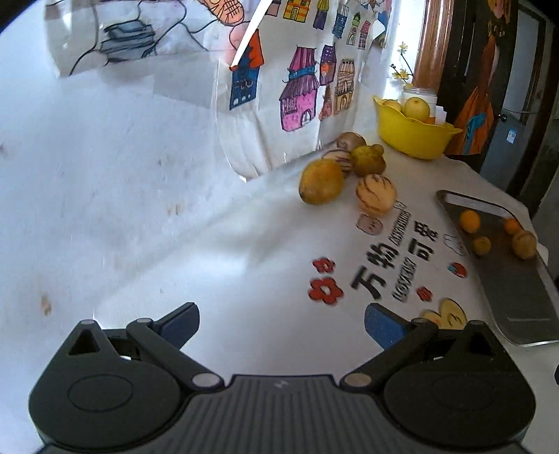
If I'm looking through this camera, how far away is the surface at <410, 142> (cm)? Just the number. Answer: 46.5
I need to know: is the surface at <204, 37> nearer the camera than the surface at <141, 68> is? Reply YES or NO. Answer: NO
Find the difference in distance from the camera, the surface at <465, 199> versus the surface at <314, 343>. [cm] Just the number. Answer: 19.1
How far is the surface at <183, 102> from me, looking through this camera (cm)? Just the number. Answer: 17.2
